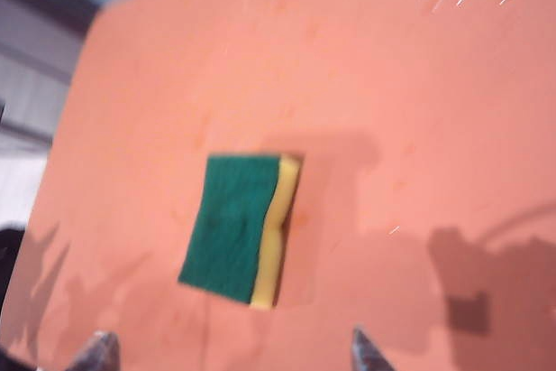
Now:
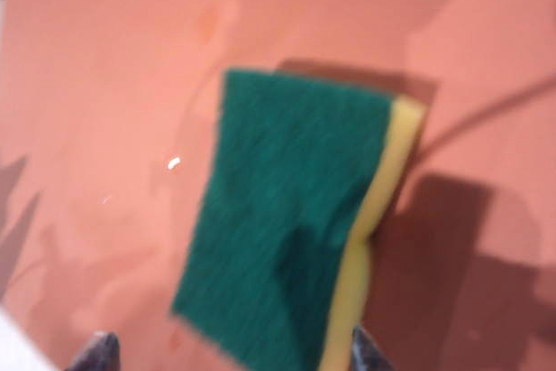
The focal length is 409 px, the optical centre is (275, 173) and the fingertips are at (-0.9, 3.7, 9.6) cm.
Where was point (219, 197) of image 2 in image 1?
[206, 213]
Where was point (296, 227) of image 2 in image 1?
[243, 219]
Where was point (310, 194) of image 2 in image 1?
[249, 204]
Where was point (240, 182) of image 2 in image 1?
[216, 205]
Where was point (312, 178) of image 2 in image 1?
[249, 196]
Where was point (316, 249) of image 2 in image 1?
[252, 227]
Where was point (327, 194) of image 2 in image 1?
[256, 201]
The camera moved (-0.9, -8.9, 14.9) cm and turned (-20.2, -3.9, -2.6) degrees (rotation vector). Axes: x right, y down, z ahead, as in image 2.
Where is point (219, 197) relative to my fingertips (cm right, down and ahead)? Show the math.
Same point in image 1: (206, 213)
Lens distortion: small
Without the rotation = (206, 213) rotated by (20.2, 3.9, 2.6) degrees = (235, 64)
Disparity in y = 64 - 197 = -133 px
Pixels from centre = 64 - 173 = -109 px
Depth = (focal length * move down - pixels from centre * move ahead) / disparity = (409 * (-8.9) - (-109) * 14.9) / (-133) = (-3640.1 - (-1624.1)) / (-133) = -2016 / (-133) = 15.2 cm
Right of the camera = (x - centre x) * depth / focal length = (219 - 275) * 15.2 / 409 = -2.1 cm
Down from the camera = (y - centre y) * depth / focal length = (197 - 173) * 15.2 / 409 = 0.9 cm
From the fingertips = (right, down, depth) - fingertips = (-2.1, 0.9, 15.2) - (-0.9, 3.7, 9.6) = (-1.2, -2.8, 5.6) cm
Between the fingers? no
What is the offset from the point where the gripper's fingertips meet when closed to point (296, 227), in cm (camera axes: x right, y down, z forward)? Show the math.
Same point in image 1: (243, 219)
Lens distortion: small
Without the rotation = (243, 219) rotated by (20.2, 3.9, 2.6) degrees = (272, 72)
Disparity in y = 72 - 227 = -155 px
Pixels from centre = 72 - 173 = -101 px
Depth = (focal length * move down - pixels from centre * move ahead) / disparity = (409 * (-8.9) - (-101) * 14.9) / (-155) = (-3640.1 - (-1504.9)) / (-155) = -2135.2 / (-155) = 13.8 cm
Right of the camera = (x - centre x) * depth / focal length = (296 - 275) * 13.8 / 409 = 0.7 cm
Down from the camera = (y - centre y) * depth / focal length = (227 - 173) * 13.8 / 409 = 1.8 cm
From the fingertips = (right, down, depth) - fingertips = (0.7, 1.8, 13.8) - (-0.9, 3.7, 9.6) = (1.6, -1.9, 4.2) cm
Between the fingers? no
